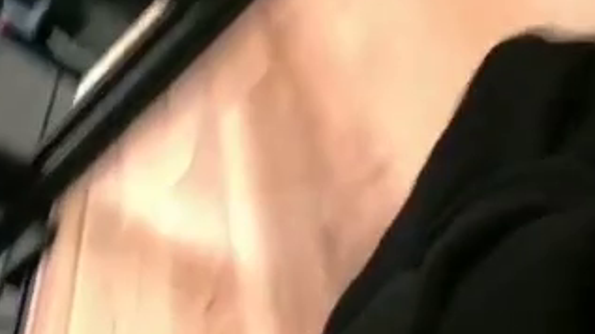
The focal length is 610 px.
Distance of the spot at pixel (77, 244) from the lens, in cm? 43.6 centimeters.
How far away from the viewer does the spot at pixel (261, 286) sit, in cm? 25.7 centimeters.
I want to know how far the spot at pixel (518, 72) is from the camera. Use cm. 18.2 centimeters.
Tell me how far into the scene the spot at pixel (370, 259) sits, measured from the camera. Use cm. 19.6 centimeters.
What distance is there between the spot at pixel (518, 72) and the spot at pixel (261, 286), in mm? 137 millimeters.
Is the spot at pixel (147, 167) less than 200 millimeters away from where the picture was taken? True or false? False.
